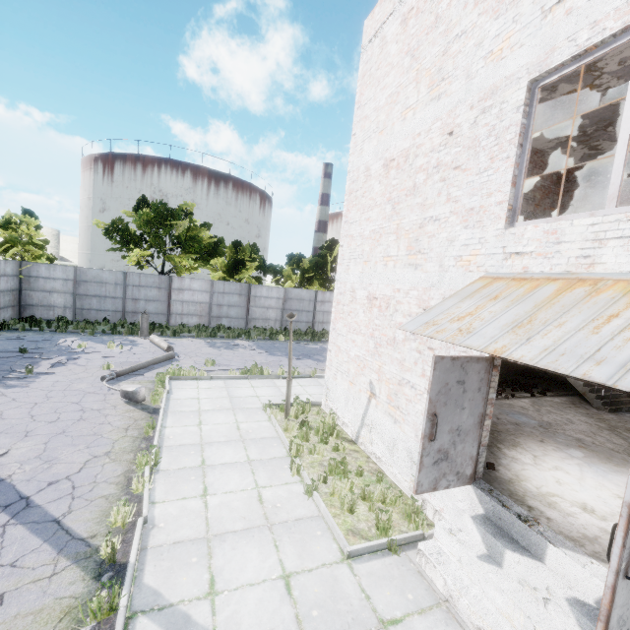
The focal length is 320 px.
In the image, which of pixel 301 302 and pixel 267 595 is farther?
pixel 301 302

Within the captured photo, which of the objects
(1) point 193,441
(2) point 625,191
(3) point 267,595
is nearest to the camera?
(3) point 267,595

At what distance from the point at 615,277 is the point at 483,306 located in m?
1.35

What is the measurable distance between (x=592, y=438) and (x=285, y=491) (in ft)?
24.7

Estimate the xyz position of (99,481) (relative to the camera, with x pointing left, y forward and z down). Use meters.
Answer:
(4.16, 6.09, 3.23)

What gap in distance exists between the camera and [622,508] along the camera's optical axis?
256cm

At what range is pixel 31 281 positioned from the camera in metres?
20.2

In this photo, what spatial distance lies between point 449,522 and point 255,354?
1360 centimetres

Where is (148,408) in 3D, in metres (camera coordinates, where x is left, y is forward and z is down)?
(5.03, 9.50, 2.81)

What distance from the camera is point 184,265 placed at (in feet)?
83.8

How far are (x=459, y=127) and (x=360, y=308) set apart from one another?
4.71m

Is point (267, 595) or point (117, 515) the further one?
point (117, 515)

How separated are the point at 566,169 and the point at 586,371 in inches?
616

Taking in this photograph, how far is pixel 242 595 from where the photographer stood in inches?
166

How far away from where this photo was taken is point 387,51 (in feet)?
27.9

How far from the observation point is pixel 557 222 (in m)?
4.26

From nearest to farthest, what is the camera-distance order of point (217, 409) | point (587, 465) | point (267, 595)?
point (267, 595)
point (587, 465)
point (217, 409)

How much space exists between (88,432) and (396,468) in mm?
7482

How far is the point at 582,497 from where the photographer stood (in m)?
5.20

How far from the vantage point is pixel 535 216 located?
13.3 m

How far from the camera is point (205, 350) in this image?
17219 millimetres

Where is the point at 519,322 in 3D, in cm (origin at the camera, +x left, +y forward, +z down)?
(-229, 353, 8)

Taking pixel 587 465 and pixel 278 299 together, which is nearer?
pixel 587 465
